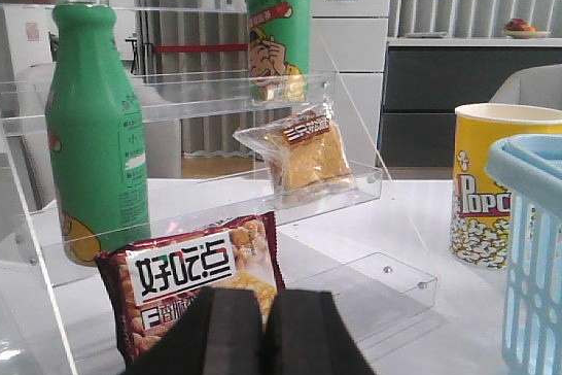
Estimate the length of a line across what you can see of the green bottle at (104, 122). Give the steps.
Real span ≈ 6.3 cm
Edges: (48, 128), (142, 118)
Apparent span = √((142 - 48)² + (128 - 118)²) = 95 px
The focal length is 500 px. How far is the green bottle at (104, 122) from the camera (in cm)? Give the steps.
Depth = focal length · real span / apparent span = 500 · 6.3 / 95 = 33.2 cm
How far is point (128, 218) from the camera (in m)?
0.37
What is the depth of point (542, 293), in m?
0.34
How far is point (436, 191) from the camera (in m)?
0.88
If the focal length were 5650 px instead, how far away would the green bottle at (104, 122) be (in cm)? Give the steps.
Depth = focal length · real span / apparent span = 5650 · 6.3 / 95 = 374.7 cm
